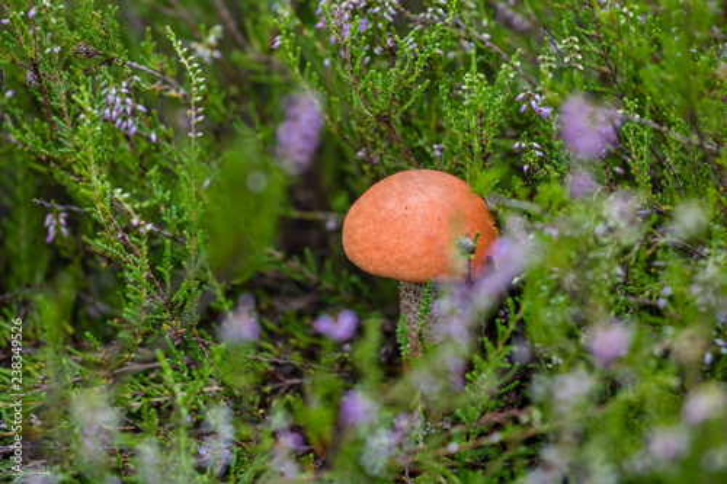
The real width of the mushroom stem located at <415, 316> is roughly 1.8 cm.
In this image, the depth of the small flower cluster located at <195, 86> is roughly 30.4 cm.
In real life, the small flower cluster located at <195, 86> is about 4.9 cm long.
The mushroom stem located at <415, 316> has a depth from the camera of 34.2 cm.
